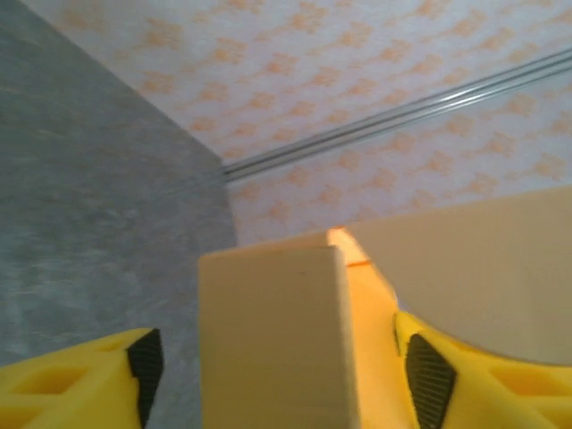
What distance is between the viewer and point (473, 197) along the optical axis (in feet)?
2.31

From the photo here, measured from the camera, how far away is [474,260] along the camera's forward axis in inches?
2.59

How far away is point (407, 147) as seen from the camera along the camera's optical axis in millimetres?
773

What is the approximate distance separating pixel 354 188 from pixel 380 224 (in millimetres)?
723

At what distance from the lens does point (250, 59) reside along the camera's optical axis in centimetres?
54.9

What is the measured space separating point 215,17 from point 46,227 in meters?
0.33

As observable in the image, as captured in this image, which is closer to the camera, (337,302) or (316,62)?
(337,302)

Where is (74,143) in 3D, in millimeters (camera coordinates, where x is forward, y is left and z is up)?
(396, 235, 82)

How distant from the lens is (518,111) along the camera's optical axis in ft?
2.37

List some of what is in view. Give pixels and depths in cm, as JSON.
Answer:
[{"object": "side wall", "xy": [273, 340], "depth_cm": 8.6}]

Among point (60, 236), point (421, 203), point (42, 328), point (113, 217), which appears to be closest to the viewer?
point (42, 328)

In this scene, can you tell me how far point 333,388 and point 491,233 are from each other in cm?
4.6

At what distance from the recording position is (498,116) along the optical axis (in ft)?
2.40

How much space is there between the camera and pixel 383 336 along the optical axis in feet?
0.61

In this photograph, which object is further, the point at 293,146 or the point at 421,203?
the point at 293,146

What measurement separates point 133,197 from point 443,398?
0.47m

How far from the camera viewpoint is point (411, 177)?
0.75 metres

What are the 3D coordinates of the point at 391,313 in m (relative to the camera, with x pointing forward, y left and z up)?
(0.198, -0.062, -0.055)
